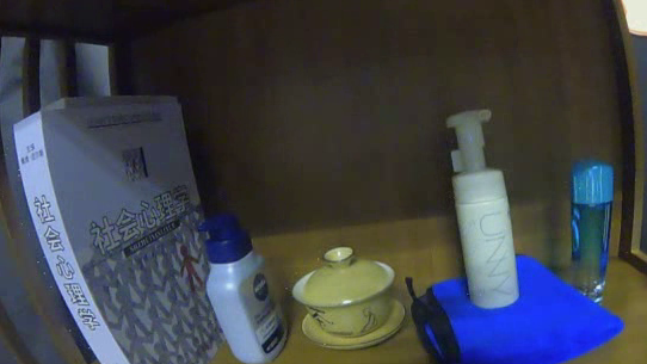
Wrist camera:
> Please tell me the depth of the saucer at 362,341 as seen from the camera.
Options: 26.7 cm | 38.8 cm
26.7 cm
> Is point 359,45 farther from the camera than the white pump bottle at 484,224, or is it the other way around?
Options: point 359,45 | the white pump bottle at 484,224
point 359,45
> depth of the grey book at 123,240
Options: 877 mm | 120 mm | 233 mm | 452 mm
233 mm
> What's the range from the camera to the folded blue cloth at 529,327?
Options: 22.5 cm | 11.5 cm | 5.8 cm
22.5 cm
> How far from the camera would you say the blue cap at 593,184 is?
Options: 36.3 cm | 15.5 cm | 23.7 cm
23.7 cm
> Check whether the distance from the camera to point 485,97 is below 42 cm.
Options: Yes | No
Yes
